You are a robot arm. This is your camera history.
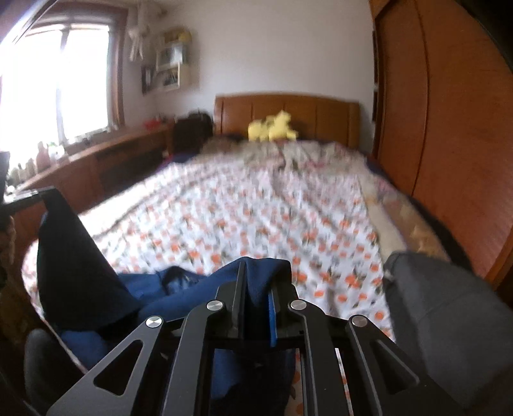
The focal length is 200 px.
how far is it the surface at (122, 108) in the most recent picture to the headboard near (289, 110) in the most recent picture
Approximately 177 cm.
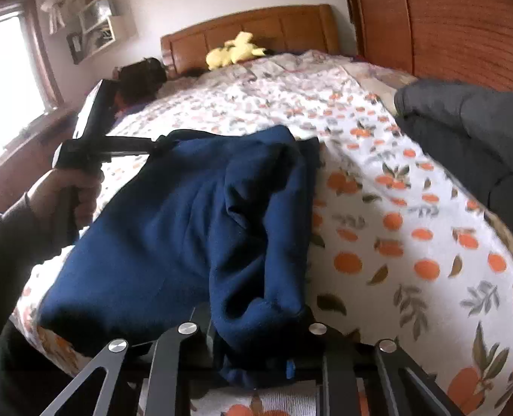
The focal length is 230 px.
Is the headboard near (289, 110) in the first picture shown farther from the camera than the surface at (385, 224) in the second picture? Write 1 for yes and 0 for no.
1
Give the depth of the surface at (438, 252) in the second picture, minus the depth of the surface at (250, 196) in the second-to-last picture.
-68 cm.
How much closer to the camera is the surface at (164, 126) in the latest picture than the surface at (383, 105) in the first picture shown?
44 cm.
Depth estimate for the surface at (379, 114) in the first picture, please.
Approximately 120 cm.
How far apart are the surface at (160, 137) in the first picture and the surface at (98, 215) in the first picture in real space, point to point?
Approximately 135 cm.
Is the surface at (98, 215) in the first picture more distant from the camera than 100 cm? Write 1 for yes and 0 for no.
0
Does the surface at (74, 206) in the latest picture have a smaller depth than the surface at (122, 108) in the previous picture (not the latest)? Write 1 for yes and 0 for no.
1
